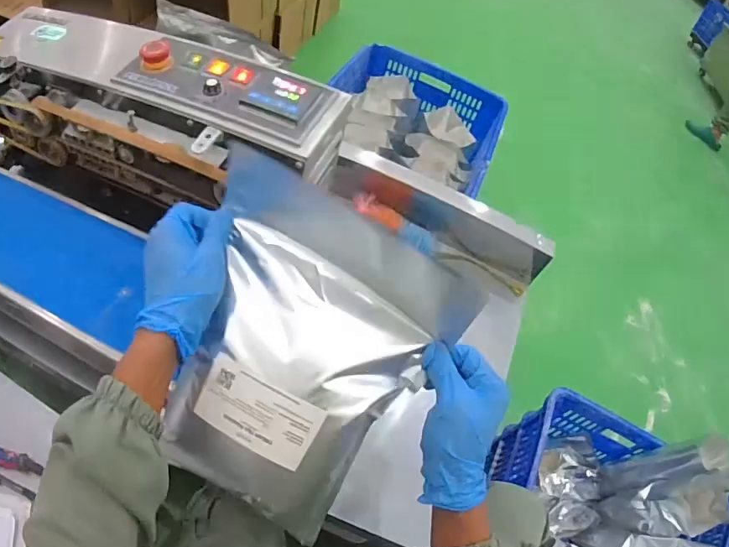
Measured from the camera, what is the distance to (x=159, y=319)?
1.171 ft

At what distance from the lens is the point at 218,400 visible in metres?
0.392

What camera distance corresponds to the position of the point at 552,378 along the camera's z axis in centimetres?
137.0

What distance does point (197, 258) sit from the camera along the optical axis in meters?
0.378

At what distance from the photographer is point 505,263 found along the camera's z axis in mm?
840

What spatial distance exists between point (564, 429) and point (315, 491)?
0.675 meters

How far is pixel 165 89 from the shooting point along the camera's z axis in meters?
0.528

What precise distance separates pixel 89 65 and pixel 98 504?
0.517 meters

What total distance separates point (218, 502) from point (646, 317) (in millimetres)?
1361

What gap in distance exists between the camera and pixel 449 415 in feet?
1.242

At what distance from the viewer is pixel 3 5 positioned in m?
1.380

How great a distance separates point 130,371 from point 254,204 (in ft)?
0.546

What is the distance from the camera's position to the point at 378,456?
0.637 m

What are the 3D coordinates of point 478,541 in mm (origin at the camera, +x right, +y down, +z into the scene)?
(97, 210, 367)

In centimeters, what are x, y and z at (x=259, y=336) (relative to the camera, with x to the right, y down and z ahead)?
(-8.1, 4.8, 39.2)

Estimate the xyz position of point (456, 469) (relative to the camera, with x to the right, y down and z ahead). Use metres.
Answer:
(0.074, 0.148, 0.373)
